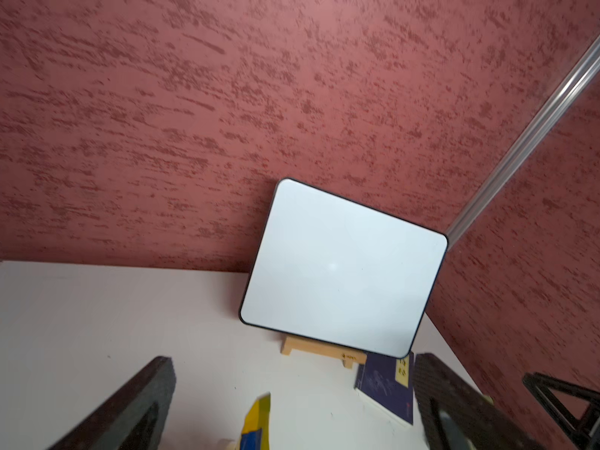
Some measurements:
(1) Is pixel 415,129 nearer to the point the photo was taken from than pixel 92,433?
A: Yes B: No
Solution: B
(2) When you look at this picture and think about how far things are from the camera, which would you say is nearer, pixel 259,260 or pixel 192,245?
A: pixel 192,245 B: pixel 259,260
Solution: B
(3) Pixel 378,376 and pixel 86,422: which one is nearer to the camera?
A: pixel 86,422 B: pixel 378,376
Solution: A
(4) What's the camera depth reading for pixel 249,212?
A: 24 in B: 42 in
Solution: A
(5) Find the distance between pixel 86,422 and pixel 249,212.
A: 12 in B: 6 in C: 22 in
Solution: C
